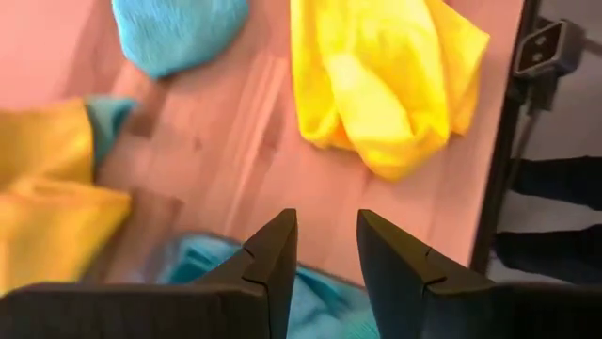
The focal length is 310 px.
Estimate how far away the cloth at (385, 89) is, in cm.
30.5
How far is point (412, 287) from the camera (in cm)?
6.5
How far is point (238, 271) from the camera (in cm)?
6.3
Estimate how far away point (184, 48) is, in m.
0.256
